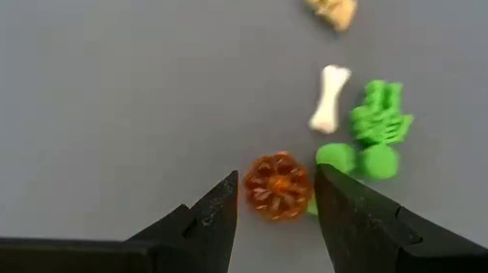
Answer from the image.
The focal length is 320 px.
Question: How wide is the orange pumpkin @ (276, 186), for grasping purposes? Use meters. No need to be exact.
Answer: Approximately 0.02 m.

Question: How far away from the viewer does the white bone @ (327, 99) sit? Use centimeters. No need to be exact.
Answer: Approximately 11 cm.

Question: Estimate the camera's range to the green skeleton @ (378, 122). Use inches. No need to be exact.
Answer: Approximately 4 in.

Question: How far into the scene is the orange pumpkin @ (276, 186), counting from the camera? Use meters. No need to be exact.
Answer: Approximately 0.11 m.

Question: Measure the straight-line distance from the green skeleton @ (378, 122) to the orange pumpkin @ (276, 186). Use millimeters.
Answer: Approximately 41 mm.

